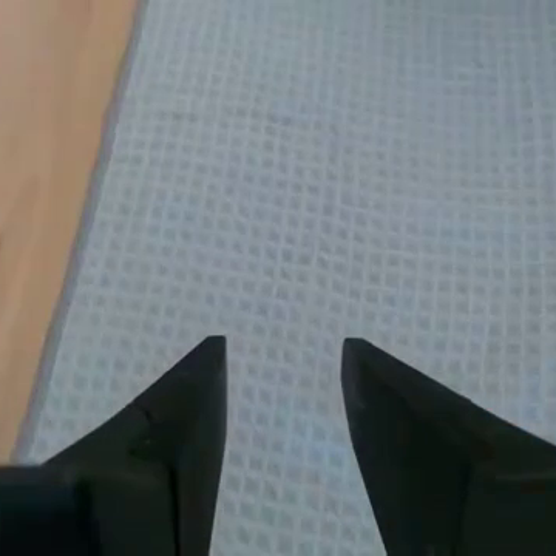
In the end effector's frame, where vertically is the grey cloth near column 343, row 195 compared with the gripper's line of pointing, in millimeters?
15 up
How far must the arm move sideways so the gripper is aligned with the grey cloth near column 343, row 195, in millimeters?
29 right
